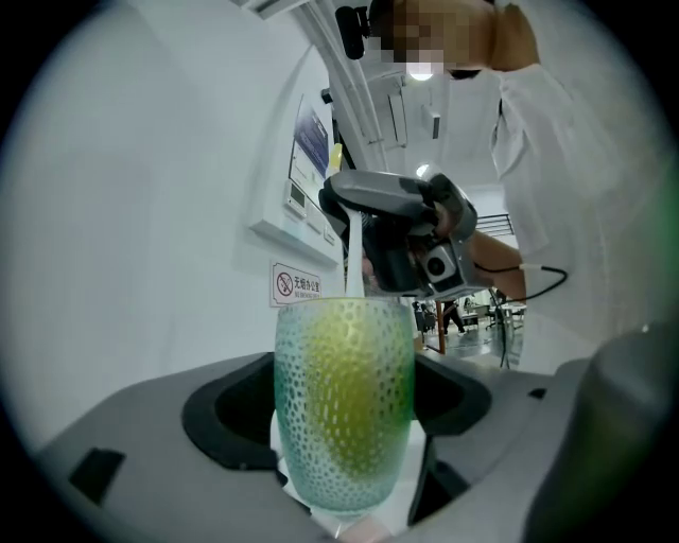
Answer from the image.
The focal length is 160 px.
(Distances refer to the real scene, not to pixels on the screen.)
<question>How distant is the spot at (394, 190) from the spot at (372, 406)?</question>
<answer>approx. 5.8 in</answer>
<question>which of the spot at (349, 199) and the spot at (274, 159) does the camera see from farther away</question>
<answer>the spot at (274, 159)</answer>
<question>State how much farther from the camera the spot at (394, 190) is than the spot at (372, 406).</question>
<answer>approx. 1.8 in</answer>
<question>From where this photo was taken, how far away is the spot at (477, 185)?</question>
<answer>approx. 179.1 in</answer>
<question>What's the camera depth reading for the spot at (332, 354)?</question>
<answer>approx. 3.1 in</answer>
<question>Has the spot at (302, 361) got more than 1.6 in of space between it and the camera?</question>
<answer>yes</answer>
